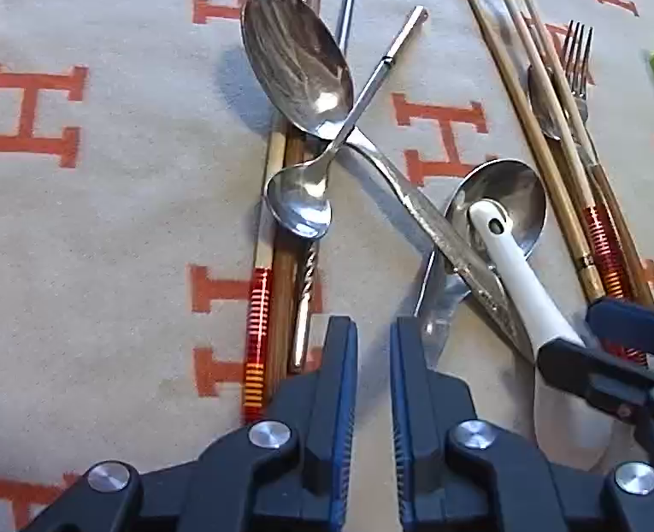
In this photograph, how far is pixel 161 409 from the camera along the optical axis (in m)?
0.161

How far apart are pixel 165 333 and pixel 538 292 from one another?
13.3 centimetres

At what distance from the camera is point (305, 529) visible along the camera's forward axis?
0.076 meters

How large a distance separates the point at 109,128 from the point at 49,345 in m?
0.082

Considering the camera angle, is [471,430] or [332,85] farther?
[332,85]

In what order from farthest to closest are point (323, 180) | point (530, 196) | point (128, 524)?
point (530, 196) > point (323, 180) > point (128, 524)

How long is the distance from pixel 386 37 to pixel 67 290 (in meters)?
0.177

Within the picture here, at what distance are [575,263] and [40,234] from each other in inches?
8.62

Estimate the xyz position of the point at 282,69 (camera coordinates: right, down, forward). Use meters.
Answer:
(-0.017, -0.069, 0.177)

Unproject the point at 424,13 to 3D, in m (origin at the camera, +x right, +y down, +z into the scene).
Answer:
(0.046, -0.122, 0.230)

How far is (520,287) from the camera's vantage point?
187mm

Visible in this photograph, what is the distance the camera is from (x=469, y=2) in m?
0.253

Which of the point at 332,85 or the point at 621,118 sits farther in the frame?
the point at 621,118

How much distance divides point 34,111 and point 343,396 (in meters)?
0.161

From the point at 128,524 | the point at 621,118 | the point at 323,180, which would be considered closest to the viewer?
the point at 128,524

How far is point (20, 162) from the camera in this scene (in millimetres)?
168

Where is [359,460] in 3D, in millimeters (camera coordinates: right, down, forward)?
(10, 67, 172)

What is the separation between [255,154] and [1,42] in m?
0.123

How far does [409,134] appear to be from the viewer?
0.216 meters

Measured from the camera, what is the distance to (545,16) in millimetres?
269

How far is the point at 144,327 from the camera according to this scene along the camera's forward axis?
0.546ft

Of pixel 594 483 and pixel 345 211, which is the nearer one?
pixel 594 483

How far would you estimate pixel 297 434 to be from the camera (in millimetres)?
87
